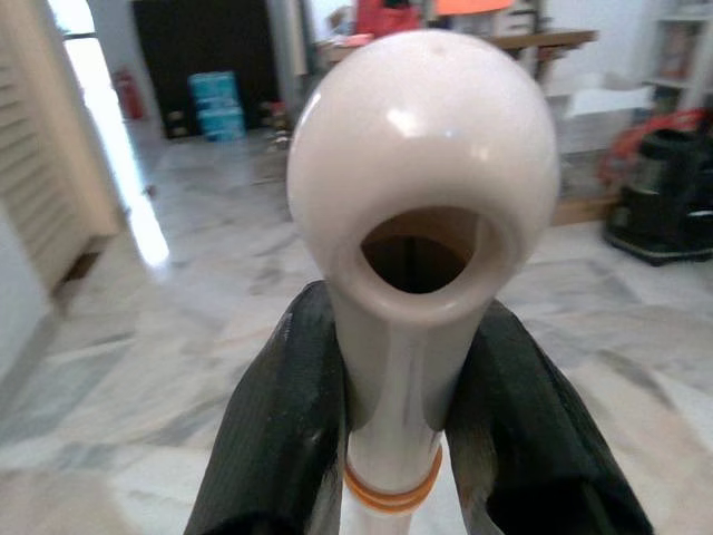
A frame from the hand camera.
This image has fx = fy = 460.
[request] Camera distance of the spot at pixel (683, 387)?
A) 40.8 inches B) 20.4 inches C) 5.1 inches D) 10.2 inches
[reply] A)
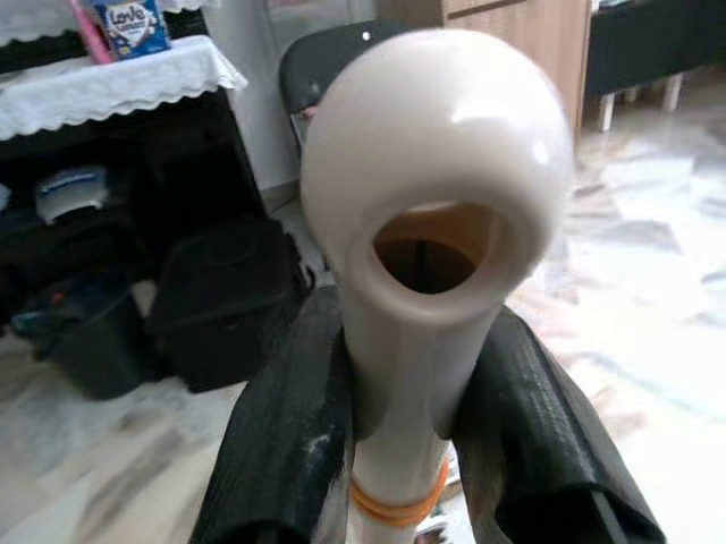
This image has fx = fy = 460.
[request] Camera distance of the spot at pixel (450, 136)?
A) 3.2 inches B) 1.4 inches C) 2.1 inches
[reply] C)
